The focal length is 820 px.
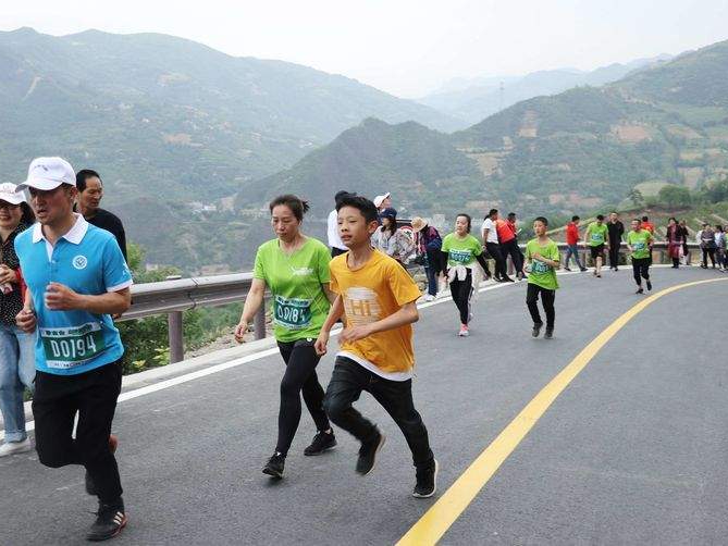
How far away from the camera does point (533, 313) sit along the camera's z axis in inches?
453

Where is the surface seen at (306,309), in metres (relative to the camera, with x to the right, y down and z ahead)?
(-0.37, 0.23, 5.18)

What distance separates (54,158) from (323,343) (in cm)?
187

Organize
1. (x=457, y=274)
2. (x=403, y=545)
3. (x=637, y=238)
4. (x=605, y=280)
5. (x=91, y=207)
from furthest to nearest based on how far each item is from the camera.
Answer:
(x=605, y=280) > (x=637, y=238) > (x=457, y=274) > (x=91, y=207) > (x=403, y=545)

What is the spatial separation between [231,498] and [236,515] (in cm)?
26

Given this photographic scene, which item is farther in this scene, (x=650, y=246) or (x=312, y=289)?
(x=650, y=246)

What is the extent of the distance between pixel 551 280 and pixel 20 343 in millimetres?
7882

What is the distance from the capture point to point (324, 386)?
7.73 m

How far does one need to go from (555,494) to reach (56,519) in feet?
9.00

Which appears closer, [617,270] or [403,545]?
[403,545]

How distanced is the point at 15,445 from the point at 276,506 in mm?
2096

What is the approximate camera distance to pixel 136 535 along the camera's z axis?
399cm

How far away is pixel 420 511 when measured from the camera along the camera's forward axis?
4.37 metres

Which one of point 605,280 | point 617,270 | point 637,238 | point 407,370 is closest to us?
point 407,370

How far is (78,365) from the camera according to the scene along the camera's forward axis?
3.88m

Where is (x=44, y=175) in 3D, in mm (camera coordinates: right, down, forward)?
(-1441, -439, 3658)

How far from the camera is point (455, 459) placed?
17.7 ft

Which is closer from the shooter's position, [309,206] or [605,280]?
[309,206]

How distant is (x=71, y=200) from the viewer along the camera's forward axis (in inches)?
150

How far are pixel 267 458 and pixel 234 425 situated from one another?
0.90m

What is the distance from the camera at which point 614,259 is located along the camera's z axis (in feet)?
93.8

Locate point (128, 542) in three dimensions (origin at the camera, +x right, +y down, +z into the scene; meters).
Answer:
(-1.13, 1.29, 3.90)

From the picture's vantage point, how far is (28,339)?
5.43 m
